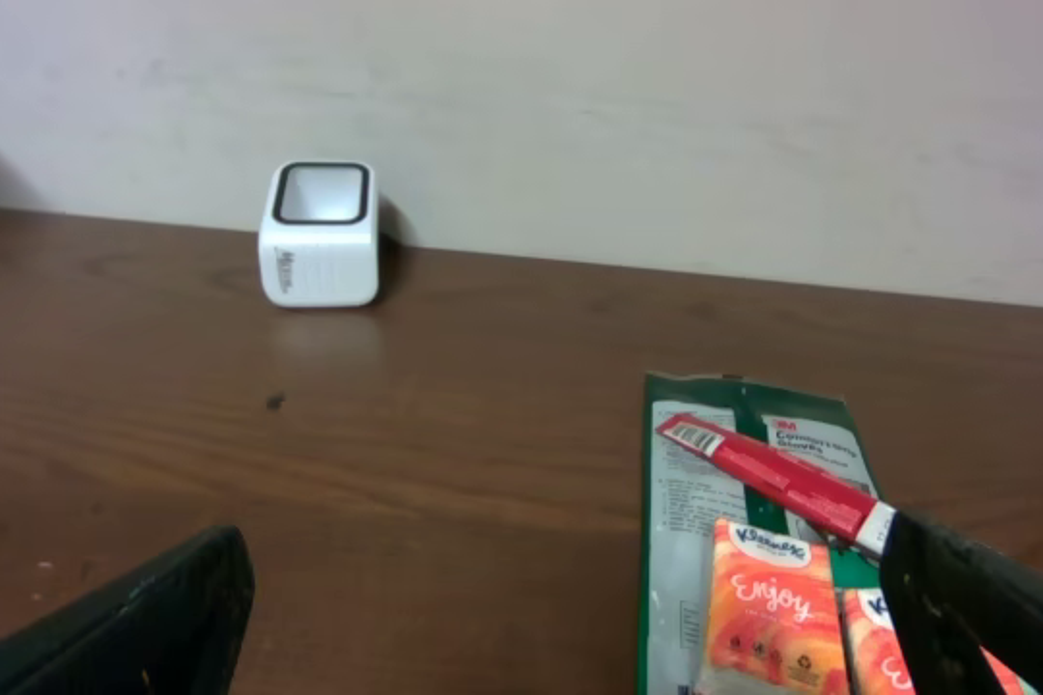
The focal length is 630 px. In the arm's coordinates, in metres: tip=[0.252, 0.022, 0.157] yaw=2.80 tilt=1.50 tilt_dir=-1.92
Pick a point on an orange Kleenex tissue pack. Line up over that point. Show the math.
Orange Kleenex tissue pack: at (773, 653)
Where the gripper would land: below the image
Error right in the image ≈ 0.086 m
Error up in the image ≈ 0.077 m
Image right, in the arm's axes = (cos(yaw), sin(yaw)) = (cos(2.80), sin(2.80)) = (-0.942, 0.335)
Image up, in the arm's axes = (-sin(yaw), cos(yaw)) = (-0.335, -0.942)
Move = error right * image right + error up * image up = 0.086 * (-0.942, 0.335) + 0.077 * (-0.335, -0.942) = (-0.107, -0.044) m
Goal = tip + move = (0.252, 0.022) + (-0.107, -0.044) = (0.145, -0.022) m
Length of the move = sqrt((-0.107)^2 + (-0.044)^2) = 0.116 m
Lined up before the move (within 0.02 m)? 0.116 >= 0.02, so no
